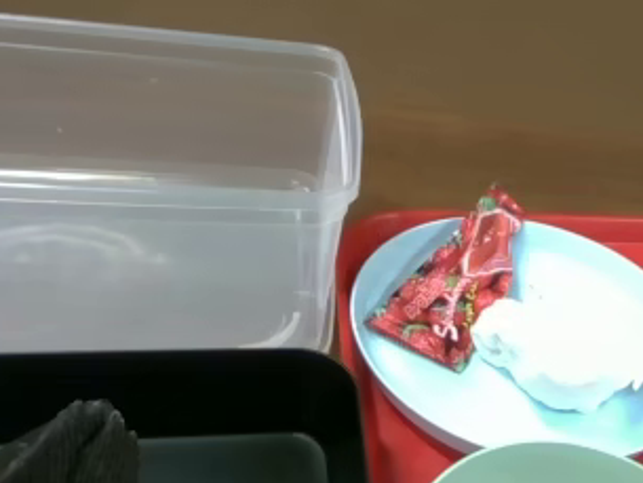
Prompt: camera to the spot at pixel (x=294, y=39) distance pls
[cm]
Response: 57.5 cm

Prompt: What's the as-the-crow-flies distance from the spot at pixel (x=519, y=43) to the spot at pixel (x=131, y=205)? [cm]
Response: 39.8 cm

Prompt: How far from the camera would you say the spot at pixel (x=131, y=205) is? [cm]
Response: 29.0 cm

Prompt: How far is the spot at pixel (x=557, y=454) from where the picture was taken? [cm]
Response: 24.4 cm

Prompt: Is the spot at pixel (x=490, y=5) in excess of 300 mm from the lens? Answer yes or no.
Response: yes

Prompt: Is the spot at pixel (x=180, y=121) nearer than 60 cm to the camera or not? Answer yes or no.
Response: yes

